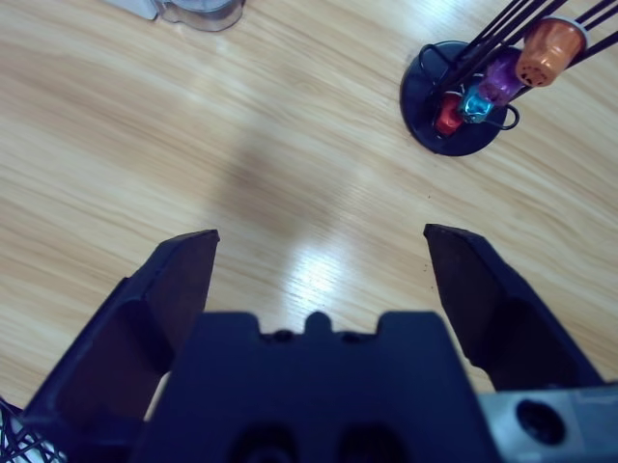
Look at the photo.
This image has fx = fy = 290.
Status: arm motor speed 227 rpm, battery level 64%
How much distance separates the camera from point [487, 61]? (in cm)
19.7
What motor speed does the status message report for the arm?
227 rpm
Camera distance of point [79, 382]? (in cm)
5.3
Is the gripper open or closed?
The gripper is open, with a wide gap between its two fingers.
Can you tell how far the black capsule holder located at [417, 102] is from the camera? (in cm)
27.3
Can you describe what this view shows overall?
The view looks down at a light wood-grain surface, with dark gripper parts along the bottom of the picture. At the upper right, a black wire rack holds several colorful capsules. Part of a clear and grey object shows at the top left, and some dark wire mesh is visible in the bottom left corner.
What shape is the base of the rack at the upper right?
The base is round, like a disc.
